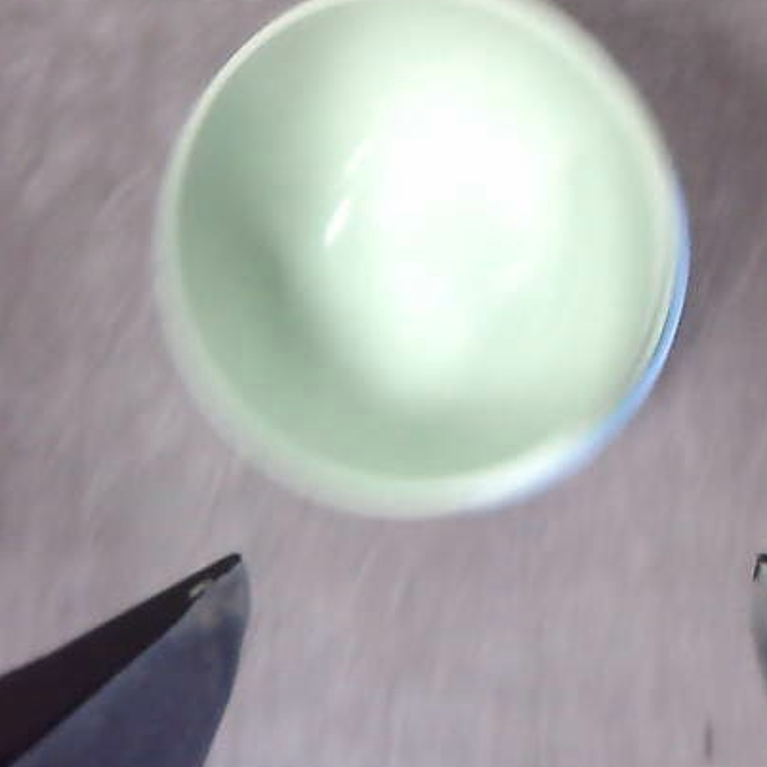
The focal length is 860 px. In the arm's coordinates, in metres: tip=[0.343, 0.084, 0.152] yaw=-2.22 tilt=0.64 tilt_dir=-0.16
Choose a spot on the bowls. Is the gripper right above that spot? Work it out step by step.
Bowls: at (420, 241)
Spot straight below the gripper: (652, 575)
Gap right in the picture ≈ -0.076 m
Gap up in the picture ≈ 0.115 m
Picture right, in the arm's axes = (cos(yaw), sin(yaw)) = (cos(-2.22), sin(-2.22)) = (-0.605, -0.797)
Picture up, in the arm's axes = (-sin(yaw), cos(yaw)) = (0.797, -0.605)
Move = gap right × picture right + gap up × picture up = -0.076 × (-0.605, -0.797) + 0.115 × (0.797, -0.605) = (0.138, -0.009) m
Goal = tip + move = (0.343, 0.084) + (0.138, -0.009) = (0.481, 0.075) m
Length of the move = √(0.138² + (-0.009)²) = 0.138 m
Lined up (within 0.02 m)? 0.138 ≥ 0.02, so no
